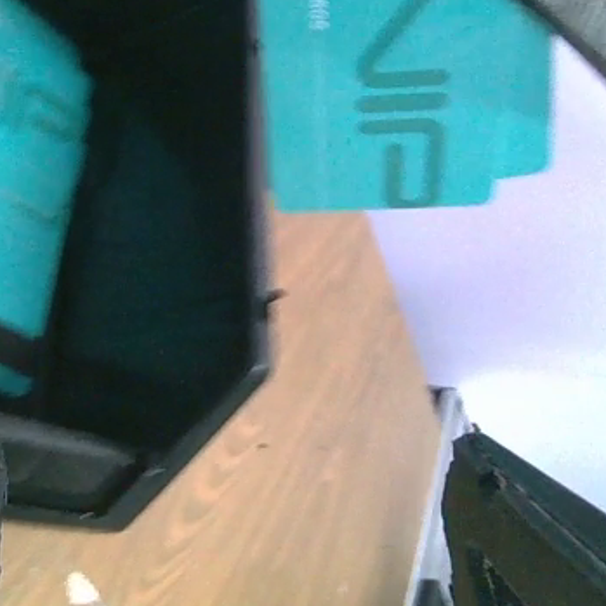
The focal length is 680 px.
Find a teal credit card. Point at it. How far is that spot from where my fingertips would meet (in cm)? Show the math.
Where the fingertips would meet: pixel (221, 479), depth ≈ 9.5 cm
Teal credit card: pixel (405, 66), depth ≈ 14.6 cm
Ahead = object depth - fingertip depth = 14.6 - 9.5 = 5.1 cm
Right of the fingertips ≈ 4.0 cm
Down from the fingertips ≈ -7.0 cm
Straight-line distance = √(ahead² + right² + down²) = √(5.1² + 4.0² + (-7.0)²) = 9.5 cm
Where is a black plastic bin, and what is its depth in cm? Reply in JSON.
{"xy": [151, 349], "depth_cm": 19.6}
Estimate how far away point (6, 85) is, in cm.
21.3
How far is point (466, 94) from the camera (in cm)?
14.9
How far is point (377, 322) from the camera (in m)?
0.502
